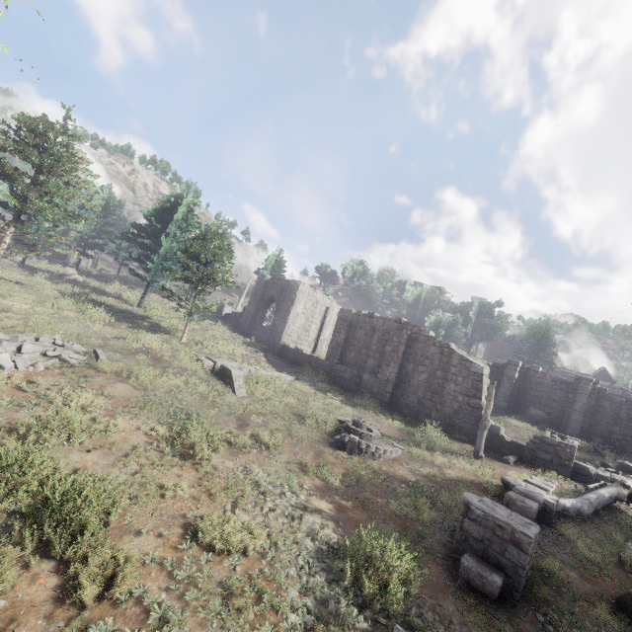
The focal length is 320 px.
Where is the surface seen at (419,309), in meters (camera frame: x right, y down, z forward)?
(20.34, -1.27, 62.28)

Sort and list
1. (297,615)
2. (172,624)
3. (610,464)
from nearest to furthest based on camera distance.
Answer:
(172,624) → (297,615) → (610,464)

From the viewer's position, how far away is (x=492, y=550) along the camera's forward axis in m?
7.24

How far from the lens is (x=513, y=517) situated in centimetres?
769

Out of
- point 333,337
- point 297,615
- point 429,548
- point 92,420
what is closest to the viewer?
point 297,615

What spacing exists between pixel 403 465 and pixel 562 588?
5.77 meters

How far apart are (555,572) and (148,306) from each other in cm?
2998

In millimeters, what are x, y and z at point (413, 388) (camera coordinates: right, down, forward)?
(6166, 4601, 20031)

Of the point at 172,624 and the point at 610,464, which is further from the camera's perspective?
the point at 610,464

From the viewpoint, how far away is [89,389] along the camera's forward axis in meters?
10.6

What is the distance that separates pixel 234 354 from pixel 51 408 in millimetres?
13375

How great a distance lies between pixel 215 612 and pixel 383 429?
12.4m

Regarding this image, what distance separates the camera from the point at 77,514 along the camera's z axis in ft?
19.4

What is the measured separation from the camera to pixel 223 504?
7906mm

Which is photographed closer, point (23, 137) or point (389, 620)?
point (389, 620)

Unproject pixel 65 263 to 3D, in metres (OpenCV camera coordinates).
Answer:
(-30.77, -6.49, 38.84)

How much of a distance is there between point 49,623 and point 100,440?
4588 millimetres

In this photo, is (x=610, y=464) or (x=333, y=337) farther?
(x=333, y=337)

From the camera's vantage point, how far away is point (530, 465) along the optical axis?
47.2ft

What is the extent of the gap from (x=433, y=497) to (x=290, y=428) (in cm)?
598

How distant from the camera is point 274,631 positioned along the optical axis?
5.28 metres

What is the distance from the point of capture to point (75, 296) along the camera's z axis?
2145 centimetres

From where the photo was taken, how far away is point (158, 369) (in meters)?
14.0
